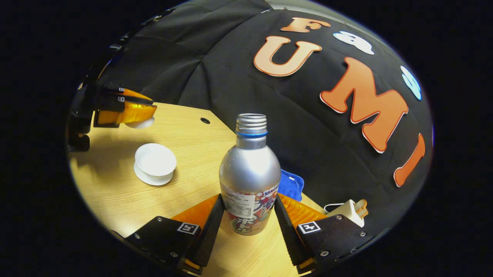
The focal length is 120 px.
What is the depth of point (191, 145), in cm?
35.2
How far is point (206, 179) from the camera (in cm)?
27.4
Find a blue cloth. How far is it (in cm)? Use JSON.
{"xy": [290, 186], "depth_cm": 42.8}
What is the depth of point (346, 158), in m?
0.344
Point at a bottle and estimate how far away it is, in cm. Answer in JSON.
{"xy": [250, 167], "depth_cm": 8.9}
